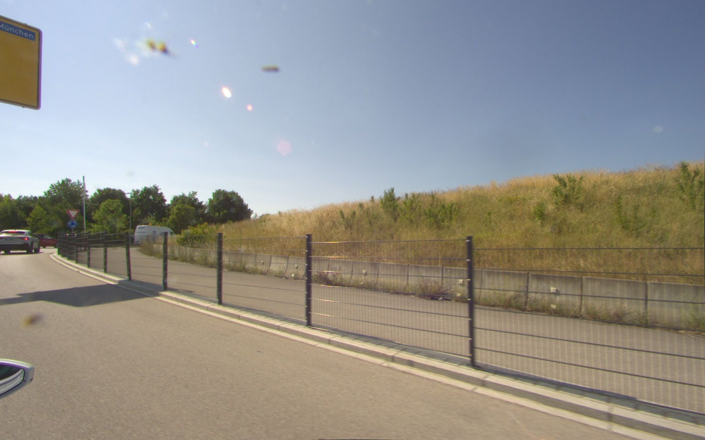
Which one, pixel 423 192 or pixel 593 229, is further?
pixel 423 192

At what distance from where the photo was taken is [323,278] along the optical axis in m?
11.2

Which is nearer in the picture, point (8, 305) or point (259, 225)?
point (8, 305)

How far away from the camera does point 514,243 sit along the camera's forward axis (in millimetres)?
12706

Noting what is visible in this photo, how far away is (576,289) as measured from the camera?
7.32 meters

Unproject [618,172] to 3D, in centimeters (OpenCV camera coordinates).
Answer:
(1370, -271, 1856)

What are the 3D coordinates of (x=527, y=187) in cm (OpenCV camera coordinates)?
(1063, -233, 2195)

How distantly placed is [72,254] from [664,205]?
2421 cm

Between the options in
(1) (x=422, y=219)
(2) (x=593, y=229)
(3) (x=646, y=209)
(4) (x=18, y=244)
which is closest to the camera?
(2) (x=593, y=229)

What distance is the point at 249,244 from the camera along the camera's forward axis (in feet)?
72.4

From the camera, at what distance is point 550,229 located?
13031 mm

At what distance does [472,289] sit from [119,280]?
971 cm

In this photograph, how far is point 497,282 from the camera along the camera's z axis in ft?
27.0

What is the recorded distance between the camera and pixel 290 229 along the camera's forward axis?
20716 mm

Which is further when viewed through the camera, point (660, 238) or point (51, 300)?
point (660, 238)

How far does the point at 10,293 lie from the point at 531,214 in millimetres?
16803

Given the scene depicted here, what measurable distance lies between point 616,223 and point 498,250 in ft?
12.8

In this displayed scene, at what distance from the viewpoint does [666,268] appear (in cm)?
940

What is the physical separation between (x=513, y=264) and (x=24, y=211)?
325 ft

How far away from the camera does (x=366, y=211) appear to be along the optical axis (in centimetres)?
1969

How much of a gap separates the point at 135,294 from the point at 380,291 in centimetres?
603

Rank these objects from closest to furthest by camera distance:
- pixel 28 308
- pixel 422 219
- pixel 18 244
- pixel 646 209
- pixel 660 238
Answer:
pixel 28 308
pixel 660 238
pixel 646 209
pixel 422 219
pixel 18 244

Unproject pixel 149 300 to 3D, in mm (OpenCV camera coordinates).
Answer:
(-4324, 1498, 7658)
